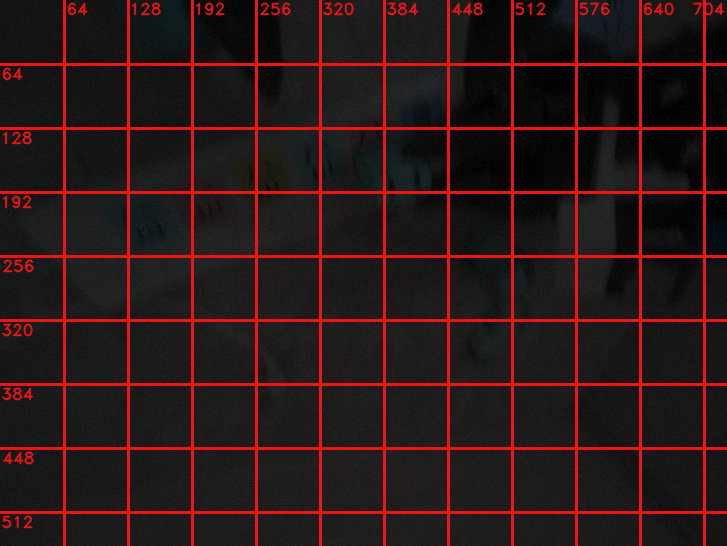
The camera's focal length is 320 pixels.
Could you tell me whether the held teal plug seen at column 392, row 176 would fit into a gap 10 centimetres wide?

yes

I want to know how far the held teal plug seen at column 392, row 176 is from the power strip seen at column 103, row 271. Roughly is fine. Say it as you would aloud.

twenty-one centimetres

